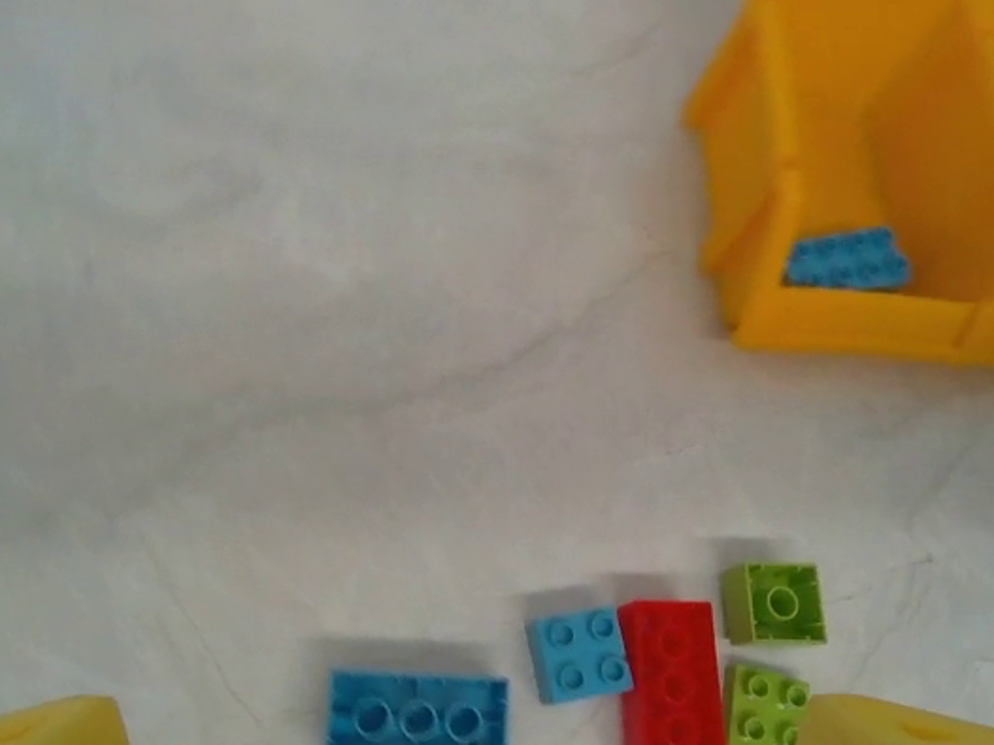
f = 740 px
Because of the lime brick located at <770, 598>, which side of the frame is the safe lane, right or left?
left

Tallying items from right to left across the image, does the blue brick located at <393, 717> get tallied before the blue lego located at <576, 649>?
no

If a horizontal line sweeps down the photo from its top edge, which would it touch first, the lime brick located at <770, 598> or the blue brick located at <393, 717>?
the lime brick

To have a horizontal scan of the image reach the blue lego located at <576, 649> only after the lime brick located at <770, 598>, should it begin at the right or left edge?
right

